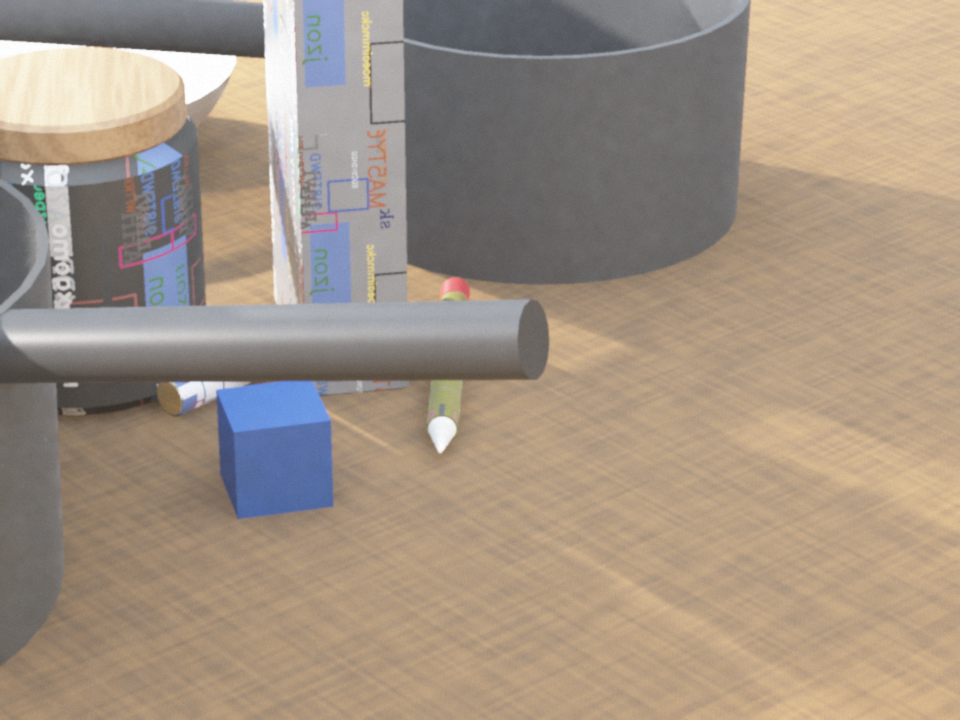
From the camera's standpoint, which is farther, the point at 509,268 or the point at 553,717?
the point at 509,268

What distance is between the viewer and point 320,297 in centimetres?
102.7

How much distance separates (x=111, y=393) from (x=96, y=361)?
0.674 ft

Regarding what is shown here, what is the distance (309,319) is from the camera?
79.3 cm

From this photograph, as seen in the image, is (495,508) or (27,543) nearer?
(27,543)

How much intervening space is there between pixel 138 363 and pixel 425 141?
0.33m

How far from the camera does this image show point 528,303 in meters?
0.77

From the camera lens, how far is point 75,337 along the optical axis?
32.36 inches

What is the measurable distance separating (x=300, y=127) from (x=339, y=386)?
0.10 m

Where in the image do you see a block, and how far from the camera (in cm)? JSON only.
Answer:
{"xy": [275, 448], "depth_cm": 95.5}

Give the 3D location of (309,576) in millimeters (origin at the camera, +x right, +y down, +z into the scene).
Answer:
(-55, 70, 929)

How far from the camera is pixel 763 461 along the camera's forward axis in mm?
999

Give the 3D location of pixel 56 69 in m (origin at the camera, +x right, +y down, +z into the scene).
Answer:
(-0.152, -0.104, 1.032)

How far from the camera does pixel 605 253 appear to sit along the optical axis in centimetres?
112.9

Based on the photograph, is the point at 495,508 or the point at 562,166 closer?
the point at 495,508

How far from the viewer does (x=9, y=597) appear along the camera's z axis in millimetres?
876

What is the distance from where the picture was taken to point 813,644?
890 millimetres

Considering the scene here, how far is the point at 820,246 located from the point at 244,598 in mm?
349
